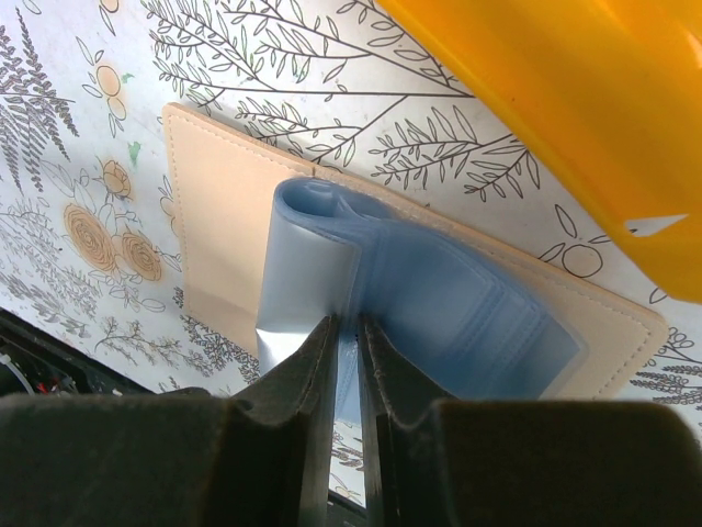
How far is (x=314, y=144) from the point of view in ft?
0.425

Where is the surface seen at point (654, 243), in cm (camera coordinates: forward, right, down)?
(6.4, 4.5, -0.4)

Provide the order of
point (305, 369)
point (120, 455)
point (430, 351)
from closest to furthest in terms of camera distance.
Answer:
point (120, 455), point (305, 369), point (430, 351)

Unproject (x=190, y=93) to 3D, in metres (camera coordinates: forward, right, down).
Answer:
(0.144, -0.054, -0.059)

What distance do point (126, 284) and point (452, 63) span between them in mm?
217

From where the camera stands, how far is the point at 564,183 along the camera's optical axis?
0.071 metres

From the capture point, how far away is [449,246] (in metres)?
0.119

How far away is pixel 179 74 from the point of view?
0.142m

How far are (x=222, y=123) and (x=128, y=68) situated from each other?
44mm

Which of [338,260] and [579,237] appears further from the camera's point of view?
[338,260]

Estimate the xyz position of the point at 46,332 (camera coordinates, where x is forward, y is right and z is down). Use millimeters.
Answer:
(342, -245, 52)

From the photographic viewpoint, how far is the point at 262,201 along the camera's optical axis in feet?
0.496

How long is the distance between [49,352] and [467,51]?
0.408 meters

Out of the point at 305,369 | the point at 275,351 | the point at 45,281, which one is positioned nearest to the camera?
the point at 305,369

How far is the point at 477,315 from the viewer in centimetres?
12.1

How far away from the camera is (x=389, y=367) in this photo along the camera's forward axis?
3.79 inches

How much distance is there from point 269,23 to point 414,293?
0.284 feet

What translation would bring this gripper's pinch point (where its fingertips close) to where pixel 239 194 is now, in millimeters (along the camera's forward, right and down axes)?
(6, -39, -46)

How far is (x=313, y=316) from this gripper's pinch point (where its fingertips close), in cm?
1.2

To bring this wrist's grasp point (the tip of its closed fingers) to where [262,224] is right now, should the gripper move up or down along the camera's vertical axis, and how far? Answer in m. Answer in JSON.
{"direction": "up", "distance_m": 0.036}

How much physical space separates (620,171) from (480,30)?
0.095 ft

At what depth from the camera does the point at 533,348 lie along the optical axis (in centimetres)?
11.7

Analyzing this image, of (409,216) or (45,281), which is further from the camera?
(45,281)

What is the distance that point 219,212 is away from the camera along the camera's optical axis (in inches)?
6.51

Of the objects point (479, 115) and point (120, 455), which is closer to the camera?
point (120, 455)

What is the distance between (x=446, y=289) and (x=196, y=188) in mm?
103

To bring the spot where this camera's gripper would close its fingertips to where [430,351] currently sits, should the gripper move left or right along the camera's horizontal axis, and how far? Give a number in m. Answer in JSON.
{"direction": "right", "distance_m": 0.027}
